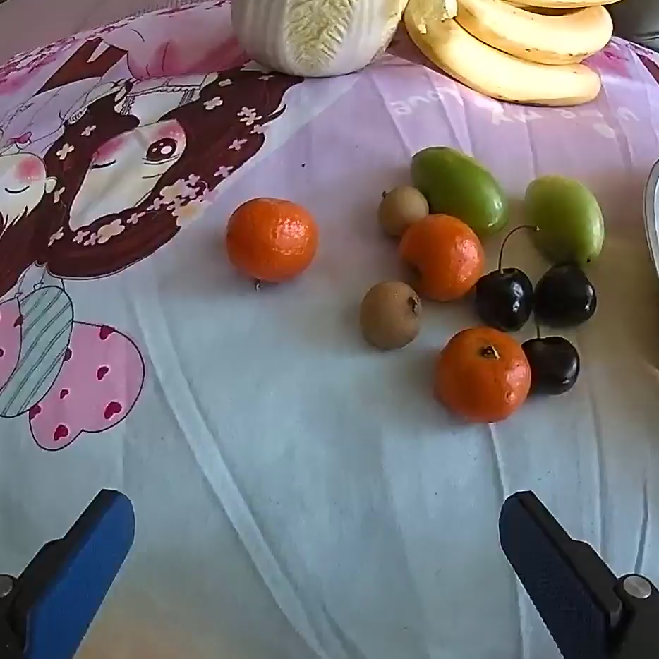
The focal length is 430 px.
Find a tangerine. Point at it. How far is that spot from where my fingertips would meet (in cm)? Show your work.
Where the fingertips would meet: at (313, 483), depth: about 13.1 cm
Tangerine: at (271, 234), depth: about 16.8 cm
Forward = object depth - fingertip depth = 16.8 - 13.1 = 3.7 cm
Right of the fingertips: about -1.7 cm
Down from the fingertips: about -9.0 cm
Straight-line distance = sqrt(forward^2 + right^2 + down^2) = sqrt(3.7^2 + (-1.7)^2 + (-9.0)^2) = 9.9 cm
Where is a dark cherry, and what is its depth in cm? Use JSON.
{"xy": [553, 358], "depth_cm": 15.4}
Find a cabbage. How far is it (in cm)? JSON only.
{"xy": [345, 5], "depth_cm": 17.8}
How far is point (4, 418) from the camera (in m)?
0.177
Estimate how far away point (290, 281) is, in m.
0.191
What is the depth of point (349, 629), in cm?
13.8
